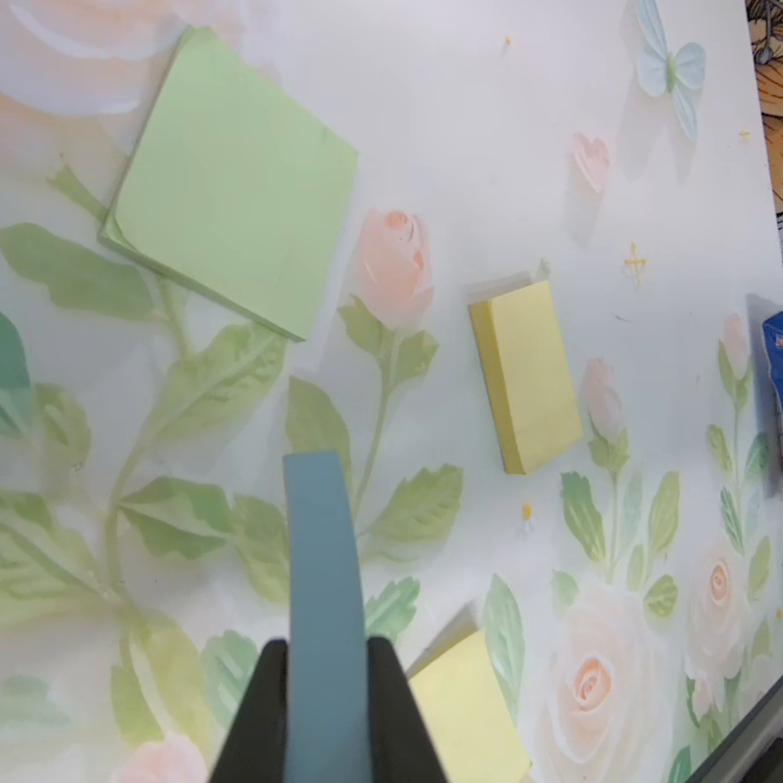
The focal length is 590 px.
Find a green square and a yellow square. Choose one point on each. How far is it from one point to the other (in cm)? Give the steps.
Green square: pixel (237, 185), depth ≈ 21.0 cm
Yellow square: pixel (519, 336), depth ≈ 28.2 cm
Difference across the image ≈ 13.2 cm
Depth difference = 28.2 - 21.0 = 7.2 cm
Total distance = sqrt(difference across the image^2 + depth difference^2) = sqrt(13.2^2 + 7.2^2) = 15.0 cm
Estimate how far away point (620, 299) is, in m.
0.36
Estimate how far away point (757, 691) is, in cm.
41.0
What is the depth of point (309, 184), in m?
0.23
